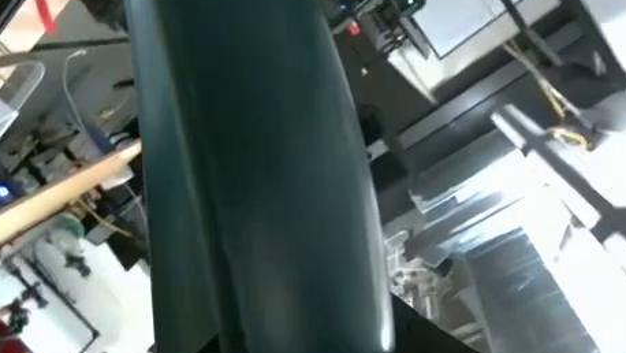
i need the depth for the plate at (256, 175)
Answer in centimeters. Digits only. 6
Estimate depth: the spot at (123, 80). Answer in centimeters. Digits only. 391
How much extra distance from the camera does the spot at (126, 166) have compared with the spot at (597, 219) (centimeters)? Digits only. 157
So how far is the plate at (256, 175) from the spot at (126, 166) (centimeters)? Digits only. 398
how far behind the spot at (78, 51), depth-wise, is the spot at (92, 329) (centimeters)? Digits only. 81
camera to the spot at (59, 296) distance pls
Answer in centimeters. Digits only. 357
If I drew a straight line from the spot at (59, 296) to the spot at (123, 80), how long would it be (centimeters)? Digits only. 195
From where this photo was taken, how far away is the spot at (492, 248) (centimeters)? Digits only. 323
